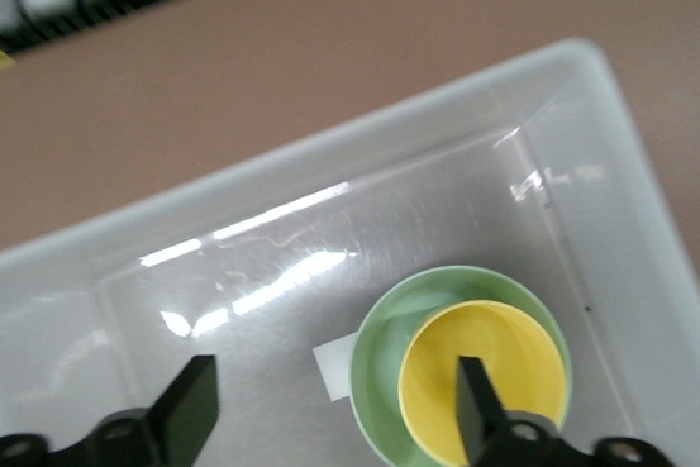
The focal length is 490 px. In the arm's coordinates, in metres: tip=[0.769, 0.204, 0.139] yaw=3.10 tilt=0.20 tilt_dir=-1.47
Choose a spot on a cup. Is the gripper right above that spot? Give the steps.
Cup: at (515, 342)
Going straight down, the gripper lands at: (355, 340)
Gap right in the image: about 0.083 m
Gap up in the image: about 0.001 m
Image right, in the arm's axes = (cos(yaw), sin(yaw)) = (cos(3.10), sin(3.10)) = (-0.999, 0.042)
Image up, in the arm's axes = (-sin(yaw), cos(yaw)) = (-0.042, -0.999)
Move = gap right * image right + gap up * image up = 0.083 * (-0.999, 0.042) + 0.001 * (-0.042, -0.999) = (-0.083, 0.002) m
Target = tip + move = (0.769, 0.204) + (-0.083, 0.002) = (0.686, 0.206) m
Distance to move = sqrt((-0.083)^2 + 0.002^2) = 0.083 m
Lined up (within 0.02 m)? 0.083 >= 0.02, so no
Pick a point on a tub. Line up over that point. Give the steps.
Tub: at (34, 318)
Going straight down, the gripper lands at: (355, 340)
Gap right in the image: about -0.176 m
Gap up in the image: about 0.016 m
Image right, in the arm's axes = (cos(yaw), sin(yaw)) = (cos(3.10), sin(3.10)) = (-0.999, 0.042)
Image up, in the arm's axes = (-sin(yaw), cos(yaw)) = (-0.042, -0.999)
Move = gap right * image right + gap up * image up = -0.176 * (-0.999, 0.042) + 0.016 * (-0.042, -0.999) = (0.175, -0.023) m
Target = tip + move = (0.769, 0.204) + (0.175, -0.023) = (0.944, 0.181) m
Distance to move = sqrt(0.175^2 + (-0.023)^2) = 0.177 m
Lined up before moving (within 0.02 m)? 0.177 >= 0.02, so no
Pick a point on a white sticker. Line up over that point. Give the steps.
White sticker: at (336, 366)
Going straight down, the gripper lands at: (355, 340)
Gap right in the image: about -0.015 m
Gap up in the image: about -0.023 m
Image right, in the arm's axes = (cos(yaw), sin(yaw)) = (cos(3.10), sin(3.10)) = (-0.999, 0.042)
Image up, in the arm's axes = (-sin(yaw), cos(yaw)) = (-0.042, -0.999)
Move = gap right * image right + gap up * image up = -0.015 * (-0.999, 0.042) + (-0.023) * (-0.042, -0.999) = (0.016, 0.022) m
Target = tip + move = (0.769, 0.204) + (0.016, 0.022) = (0.785, 0.226) m
Distance to move = sqrt(0.016^2 + 0.022^2) = 0.027 m
Lined up before moving (within 0.02 m)? 0.027 >= 0.02, so no
